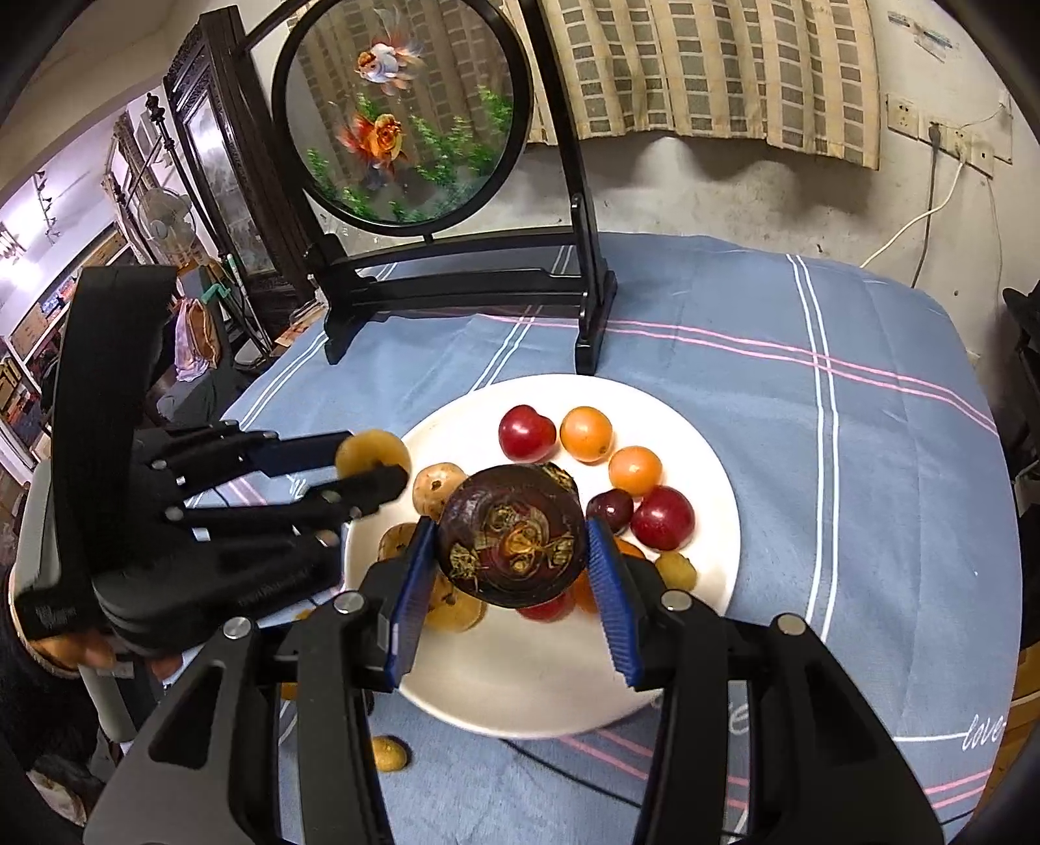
> Is the orange at x=586, y=432 too wide relative to a 81mm gripper opening?
No
> where is the dark brown fruit at x=511, y=535 relative to the white plate at x=514, y=676 in camera left/right, up/down, forward/back terms? Give it in mm. Use signs: + is right and down and forward.
[-1, -117, -95]
> Up or down in the image: which way must the white plate at x=514, y=676 move to reach the orange at x=586, y=432?
up
> is the dark brown fruit at x=511, y=535 less than 20mm across
No
> With the dark brown fruit at x=511, y=535 as the destination, does the orange at x=586, y=432 travel closer to the camera or farther from the camera?
closer
